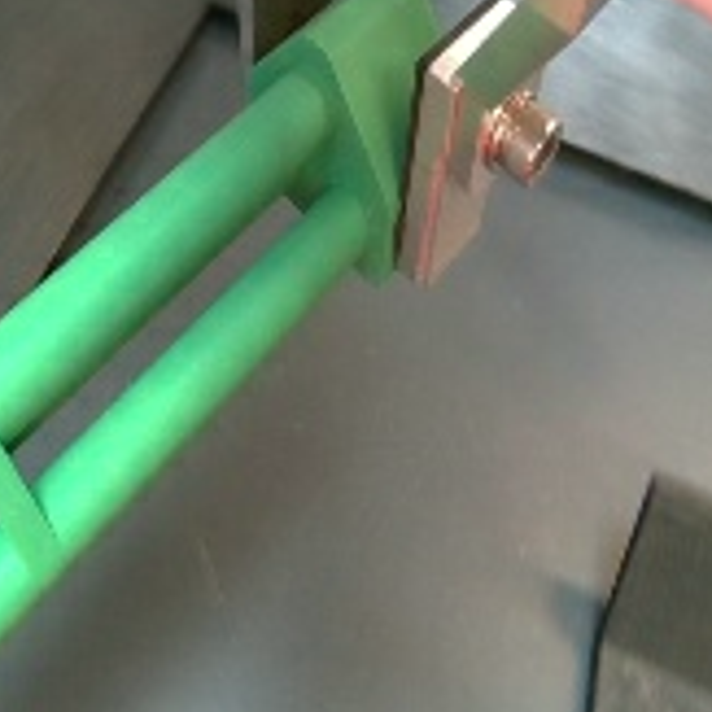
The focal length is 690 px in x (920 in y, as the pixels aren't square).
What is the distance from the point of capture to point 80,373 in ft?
0.338

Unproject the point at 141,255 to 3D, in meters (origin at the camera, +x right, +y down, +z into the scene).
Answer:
(-0.034, -0.012, 0.106)

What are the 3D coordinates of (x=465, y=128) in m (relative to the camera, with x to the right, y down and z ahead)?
(0.017, -0.027, 0.110)

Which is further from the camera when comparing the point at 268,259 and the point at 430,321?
the point at 430,321

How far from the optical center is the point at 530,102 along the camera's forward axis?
112mm

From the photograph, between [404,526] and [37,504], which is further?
[404,526]

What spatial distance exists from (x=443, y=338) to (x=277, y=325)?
14.0cm

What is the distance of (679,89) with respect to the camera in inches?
10.92

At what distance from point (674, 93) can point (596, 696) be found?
0.180 m

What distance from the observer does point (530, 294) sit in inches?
10.47

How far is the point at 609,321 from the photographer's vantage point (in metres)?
0.265

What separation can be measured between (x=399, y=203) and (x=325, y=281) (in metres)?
0.018

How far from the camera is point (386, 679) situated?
20.3cm

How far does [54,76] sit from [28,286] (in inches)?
2.38

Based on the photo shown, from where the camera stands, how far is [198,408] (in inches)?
4.43

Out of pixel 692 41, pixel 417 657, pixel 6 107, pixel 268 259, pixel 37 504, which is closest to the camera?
pixel 37 504

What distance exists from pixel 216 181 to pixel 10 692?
141 millimetres

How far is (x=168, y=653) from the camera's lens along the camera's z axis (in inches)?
7.83

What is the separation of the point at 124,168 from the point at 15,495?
0.636 ft

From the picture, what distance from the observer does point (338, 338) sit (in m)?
0.249

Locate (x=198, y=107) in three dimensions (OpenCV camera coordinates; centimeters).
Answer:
(-6.8, -8.1, 28.9)

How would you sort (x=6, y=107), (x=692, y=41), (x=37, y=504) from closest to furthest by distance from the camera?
(x=37, y=504), (x=6, y=107), (x=692, y=41)

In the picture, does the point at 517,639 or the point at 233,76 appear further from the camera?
the point at 233,76
